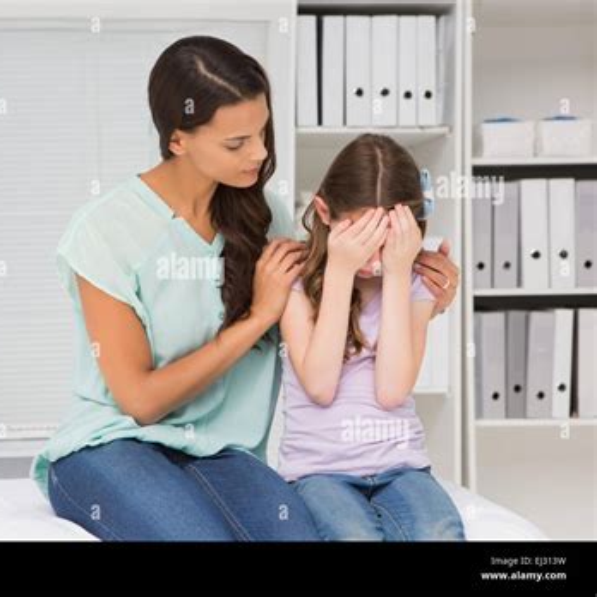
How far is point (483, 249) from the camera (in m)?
2.590
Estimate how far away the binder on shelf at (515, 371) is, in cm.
260.4
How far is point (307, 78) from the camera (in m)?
2.588
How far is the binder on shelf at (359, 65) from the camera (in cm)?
259.2
